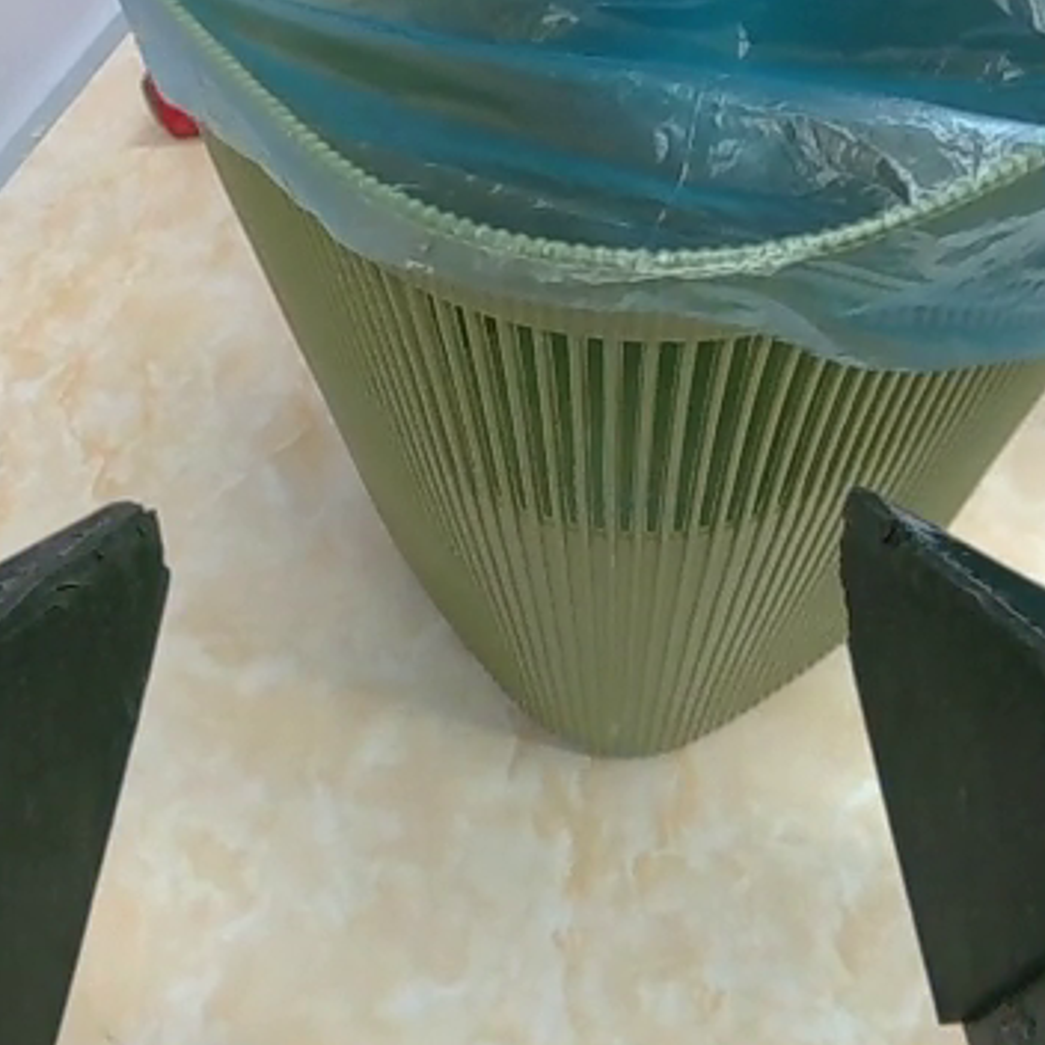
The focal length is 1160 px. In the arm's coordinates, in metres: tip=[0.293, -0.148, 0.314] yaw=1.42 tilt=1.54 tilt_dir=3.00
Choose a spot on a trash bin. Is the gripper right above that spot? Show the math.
Trash bin: pixel (607, 488)
Spot straight below the gripper: (663, 986)
Gap right in the image ≈ 0.009 m, ignoring height (the point only appears left of the landing spot because of the viewpoint)
Gap up in the image ≈ 0.051 m
Image right, in the arm's axes = (cos(yaw), sin(yaw)) = (cos(1.42), sin(1.42)) = (0.150, 0.989)
Image up, in the arm's axes = (-sin(yaw), cos(yaw)) = (-0.989, 0.150)
Move = gap right × image right + gap up × image up = 0.009 × (0.150, 0.989) + 0.051 × (-0.989, 0.150) = (-0.049, 0.017) m
Goal = tip + move = (0.293, -0.148) + (-0.049, 0.017) = (0.244, -0.131) m
Distance to move = √((-0.049)² + 0.017²) = 0.052 m
Lined up (within 0.02 m)? 0.052 ≥ 0.02, so no
